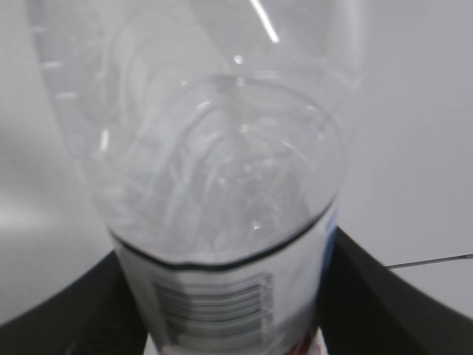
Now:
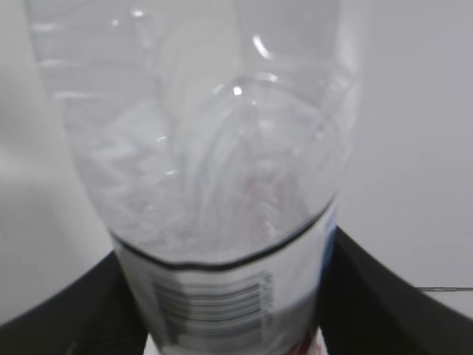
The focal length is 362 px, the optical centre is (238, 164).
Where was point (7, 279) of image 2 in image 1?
hidden
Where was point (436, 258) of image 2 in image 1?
out of view
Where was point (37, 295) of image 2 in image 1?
hidden
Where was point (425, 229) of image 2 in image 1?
out of view
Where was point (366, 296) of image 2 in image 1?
on the gripper
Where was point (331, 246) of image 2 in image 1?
on the gripper
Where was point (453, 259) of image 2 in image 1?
out of view
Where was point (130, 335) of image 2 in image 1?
on the gripper
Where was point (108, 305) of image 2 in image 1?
on the gripper
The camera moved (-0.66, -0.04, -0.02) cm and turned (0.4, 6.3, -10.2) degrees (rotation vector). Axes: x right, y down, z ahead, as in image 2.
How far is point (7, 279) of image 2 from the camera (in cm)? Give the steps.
Same point in image 1: hidden, so can't triangulate
Depth by eye ~ 19.1 cm
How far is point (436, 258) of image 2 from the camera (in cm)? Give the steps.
Same point in image 1: out of view, so can't triangulate
Depth by eye ~ 26.3 cm
